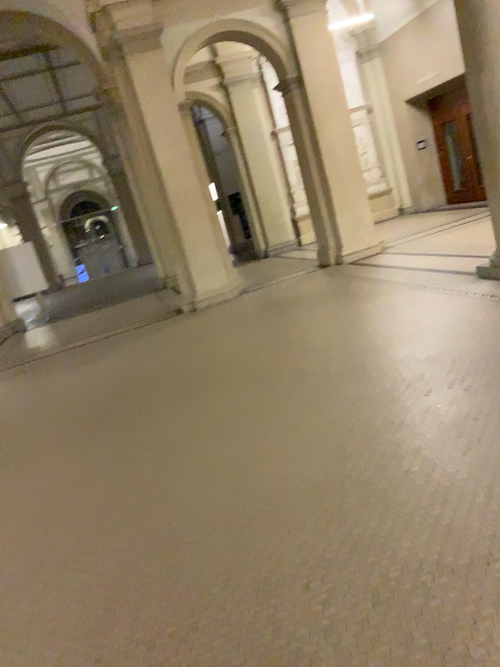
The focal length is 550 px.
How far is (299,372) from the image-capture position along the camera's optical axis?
4535 mm

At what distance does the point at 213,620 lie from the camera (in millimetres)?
2041

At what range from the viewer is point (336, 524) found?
7.91ft

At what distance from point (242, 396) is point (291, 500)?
1703 millimetres

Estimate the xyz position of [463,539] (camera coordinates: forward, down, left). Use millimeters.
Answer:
(2100, 806, -813)

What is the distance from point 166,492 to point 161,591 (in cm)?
86

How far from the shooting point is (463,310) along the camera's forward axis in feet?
16.0

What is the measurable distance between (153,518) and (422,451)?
4.68 ft

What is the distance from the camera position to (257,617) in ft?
6.54

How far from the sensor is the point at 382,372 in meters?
4.05

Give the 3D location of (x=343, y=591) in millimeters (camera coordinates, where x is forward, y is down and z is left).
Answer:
(2006, 958, -344)

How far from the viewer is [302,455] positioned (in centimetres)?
312

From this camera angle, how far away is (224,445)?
11.6ft

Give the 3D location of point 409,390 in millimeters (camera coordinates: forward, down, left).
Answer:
(3605, 419, -1040)

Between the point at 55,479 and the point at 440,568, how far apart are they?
106 inches

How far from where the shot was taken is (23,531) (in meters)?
3.17

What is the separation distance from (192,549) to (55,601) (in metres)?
0.63
